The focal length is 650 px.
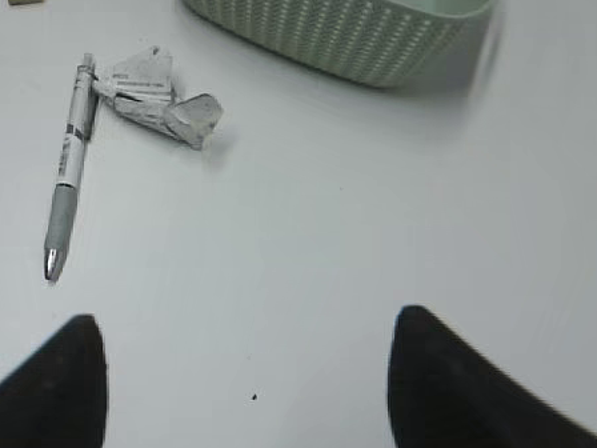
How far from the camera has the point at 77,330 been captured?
0.106 meters

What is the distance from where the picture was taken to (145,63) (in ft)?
1.273

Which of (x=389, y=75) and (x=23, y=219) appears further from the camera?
(x=389, y=75)

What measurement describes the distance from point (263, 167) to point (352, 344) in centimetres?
11.9

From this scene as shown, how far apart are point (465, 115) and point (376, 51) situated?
0.089 m

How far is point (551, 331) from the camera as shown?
1.288 ft

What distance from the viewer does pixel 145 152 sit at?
388 millimetres

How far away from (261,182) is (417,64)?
11.8 cm

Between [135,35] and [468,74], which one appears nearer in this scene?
[135,35]

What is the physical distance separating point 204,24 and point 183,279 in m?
0.180

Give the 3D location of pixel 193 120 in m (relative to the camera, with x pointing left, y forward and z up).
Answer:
(0.060, 0.371, 0.059)

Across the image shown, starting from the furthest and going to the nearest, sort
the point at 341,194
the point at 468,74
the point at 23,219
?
the point at 468,74, the point at 341,194, the point at 23,219

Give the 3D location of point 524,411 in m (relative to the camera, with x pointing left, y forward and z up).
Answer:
(-0.029, 0.087, -0.024)

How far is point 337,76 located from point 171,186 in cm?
13.8

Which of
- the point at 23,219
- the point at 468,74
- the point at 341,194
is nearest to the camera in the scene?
the point at 23,219

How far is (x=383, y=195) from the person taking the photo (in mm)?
407

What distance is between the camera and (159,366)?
0.339m

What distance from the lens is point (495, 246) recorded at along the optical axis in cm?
40.8

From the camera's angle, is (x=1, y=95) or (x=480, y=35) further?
(x=480, y=35)

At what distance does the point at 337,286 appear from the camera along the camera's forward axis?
37.7 cm

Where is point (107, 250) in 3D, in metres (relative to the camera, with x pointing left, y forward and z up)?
(0.106, 0.358, -0.014)

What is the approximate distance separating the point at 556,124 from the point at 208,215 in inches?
9.71

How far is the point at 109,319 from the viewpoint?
1.128 feet
